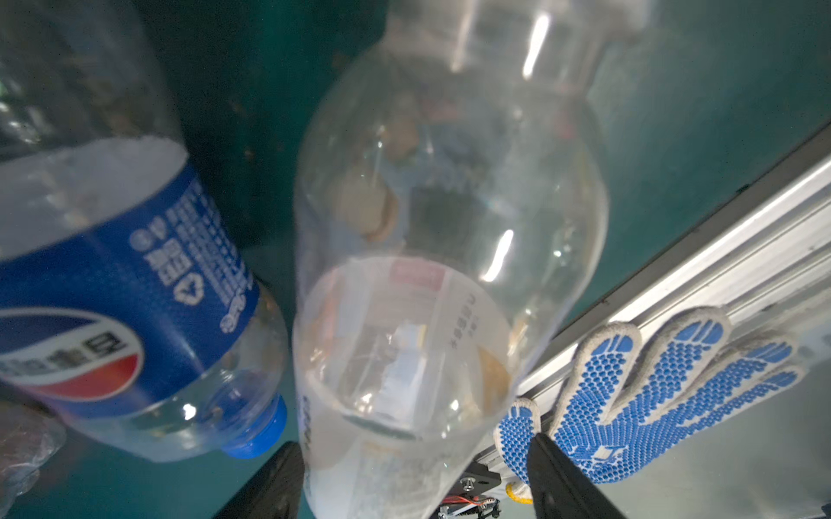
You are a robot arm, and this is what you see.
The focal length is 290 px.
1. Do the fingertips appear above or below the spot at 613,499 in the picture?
Above.
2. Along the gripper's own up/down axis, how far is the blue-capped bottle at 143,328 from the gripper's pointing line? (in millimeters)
Up: 52 millimeters.
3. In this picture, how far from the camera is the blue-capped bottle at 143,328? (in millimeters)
64 millimeters.
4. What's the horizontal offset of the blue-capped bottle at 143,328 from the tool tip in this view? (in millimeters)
Left: 58 millimeters.
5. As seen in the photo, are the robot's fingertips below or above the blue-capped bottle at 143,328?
Below.
